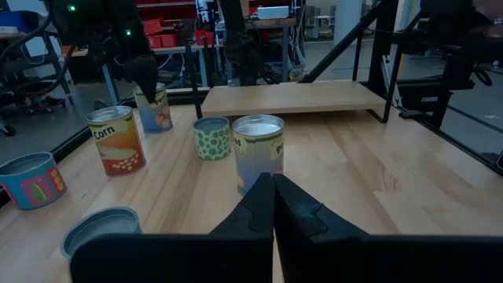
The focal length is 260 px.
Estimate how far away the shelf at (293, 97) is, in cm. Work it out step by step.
Physical size ≈ 40.3 cm
Opposite edges: (205, 102), (374, 94)
Apparent size = √((374 - 205)² + (102 - 94)²) = 169 px
Depth = focal length × physical size / apparent size = 260 × 40.3 / 169 = 62.0 cm
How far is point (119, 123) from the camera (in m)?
0.395
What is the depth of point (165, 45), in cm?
307.4
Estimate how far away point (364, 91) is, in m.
0.622
